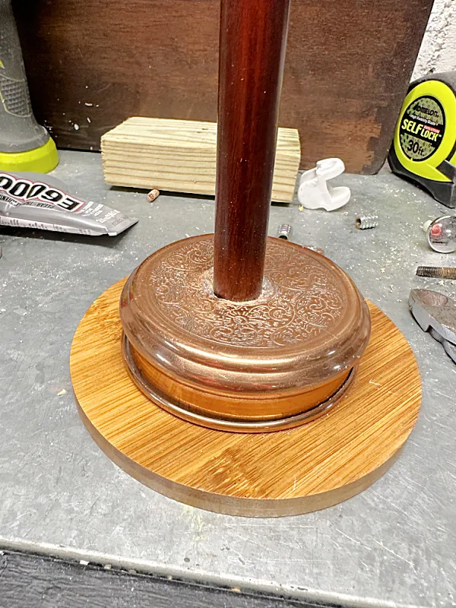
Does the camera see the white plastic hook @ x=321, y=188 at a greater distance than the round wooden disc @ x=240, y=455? Yes.
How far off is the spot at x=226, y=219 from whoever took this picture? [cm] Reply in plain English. Measured from the camera, the spot at x=226, y=219 is 30.4cm away.
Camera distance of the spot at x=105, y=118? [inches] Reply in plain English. The distance from the camera to the spot at x=105, y=118 is 22.7in.
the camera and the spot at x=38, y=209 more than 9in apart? Yes.
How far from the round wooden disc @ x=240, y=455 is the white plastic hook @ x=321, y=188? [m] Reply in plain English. The Euclidean distance from the white plastic hook @ x=321, y=188 to the round wooden disc @ x=240, y=455 measures 0.268m.
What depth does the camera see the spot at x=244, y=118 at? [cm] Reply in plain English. Measured from the camera, the spot at x=244, y=118 is 28.0cm away.
